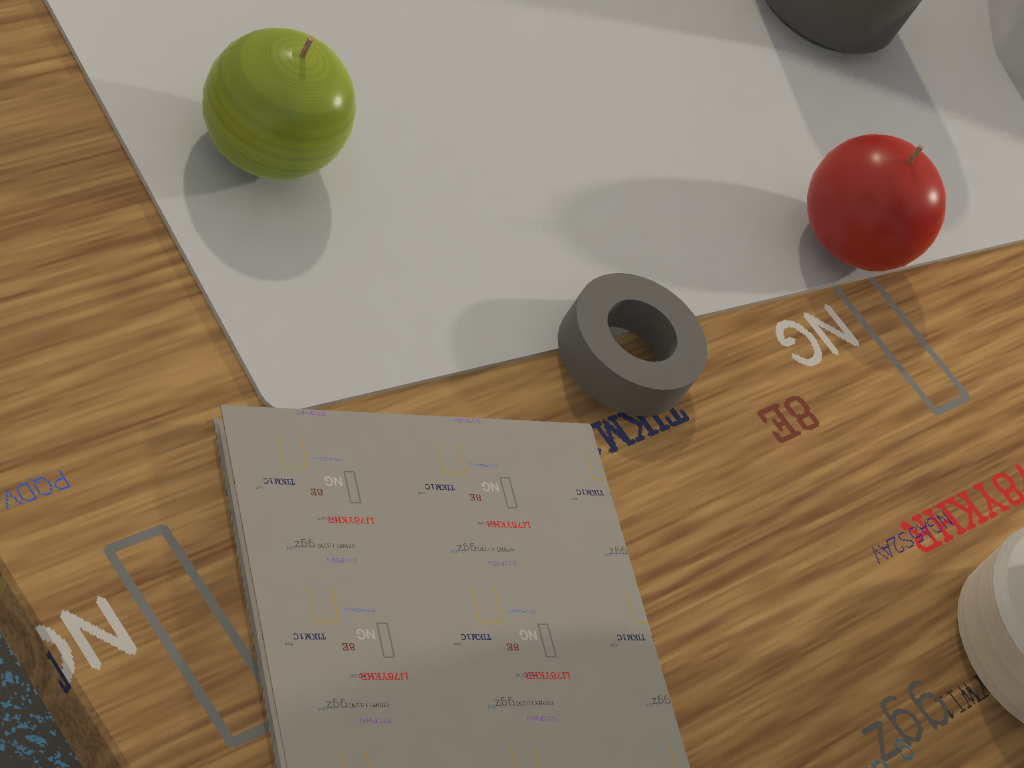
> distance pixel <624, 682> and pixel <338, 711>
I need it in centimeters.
Measured in 3D, the distance from pixel <624, 682> to pixel <338, 711> is 11.7cm.
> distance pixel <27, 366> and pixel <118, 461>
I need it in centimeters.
Measured in 3D, the distance from pixel <27, 366> to pixel <118, 461> is 5.0cm.
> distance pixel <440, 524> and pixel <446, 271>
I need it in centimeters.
Measured in 3D, the distance from pixel <440, 524> to pixel <446, 271> is 13.4cm.
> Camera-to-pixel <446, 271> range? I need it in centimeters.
Relative to the camera, pixel <446, 271> sits at a depth of 93.7cm.
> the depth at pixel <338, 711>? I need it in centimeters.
From the viewpoint of this photo, pixel <338, 711> is 78.0cm away.
